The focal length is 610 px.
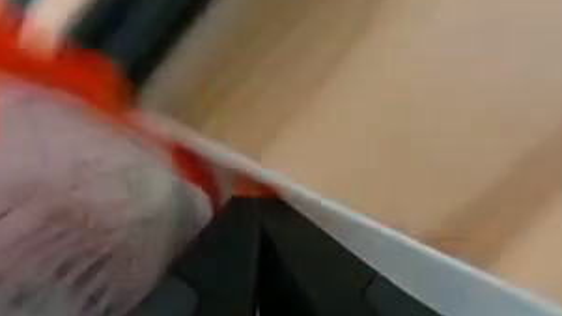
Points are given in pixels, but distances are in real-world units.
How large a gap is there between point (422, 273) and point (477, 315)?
14mm

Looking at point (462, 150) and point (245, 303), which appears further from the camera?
point (462, 150)

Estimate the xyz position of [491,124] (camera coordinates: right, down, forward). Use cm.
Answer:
(4.8, -0.8, 14.6)

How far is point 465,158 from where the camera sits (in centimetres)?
14.6

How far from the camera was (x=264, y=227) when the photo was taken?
91 millimetres

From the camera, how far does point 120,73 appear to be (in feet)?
0.52

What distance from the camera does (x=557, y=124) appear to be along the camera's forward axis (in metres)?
0.14

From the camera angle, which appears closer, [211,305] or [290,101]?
[211,305]

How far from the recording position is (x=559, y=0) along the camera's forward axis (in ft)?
0.47

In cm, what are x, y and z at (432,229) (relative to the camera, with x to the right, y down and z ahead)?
(3.4, 1.6, 14.7)

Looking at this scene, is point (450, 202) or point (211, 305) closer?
point (211, 305)

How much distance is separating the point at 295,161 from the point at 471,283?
0.05 metres

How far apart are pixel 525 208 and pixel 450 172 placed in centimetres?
1.7

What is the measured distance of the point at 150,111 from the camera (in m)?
0.16

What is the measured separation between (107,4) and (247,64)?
4.0cm

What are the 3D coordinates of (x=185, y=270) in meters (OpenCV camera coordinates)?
(-0.012, 0.014, 0.075)

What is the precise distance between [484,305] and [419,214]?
0.078 ft

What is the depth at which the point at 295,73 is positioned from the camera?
6.09 inches

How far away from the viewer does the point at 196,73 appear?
0.16 meters

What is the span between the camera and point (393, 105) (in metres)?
0.15
